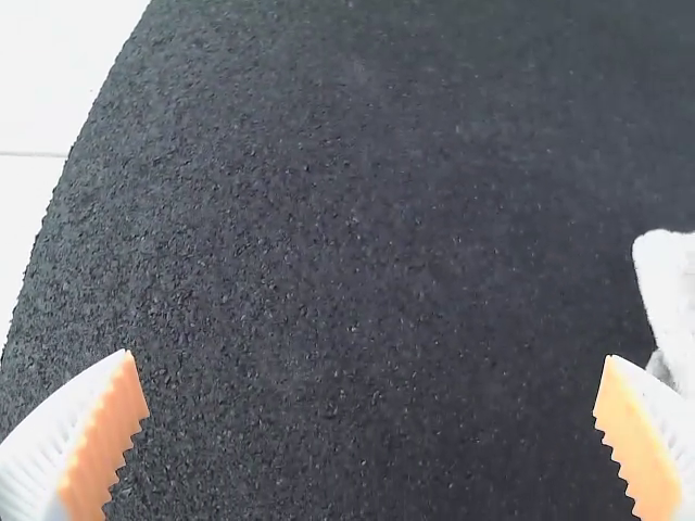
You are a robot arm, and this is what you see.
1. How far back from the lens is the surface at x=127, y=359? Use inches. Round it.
About 5 in from the camera.
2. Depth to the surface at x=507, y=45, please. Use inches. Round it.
Somewhere near 11 in.
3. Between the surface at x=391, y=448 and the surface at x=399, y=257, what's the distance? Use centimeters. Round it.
Looks like 7 cm.
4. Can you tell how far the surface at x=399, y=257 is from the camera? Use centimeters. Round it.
Looks like 22 cm.
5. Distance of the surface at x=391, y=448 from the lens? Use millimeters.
Around 187 mm.
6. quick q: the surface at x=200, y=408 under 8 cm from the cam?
No.
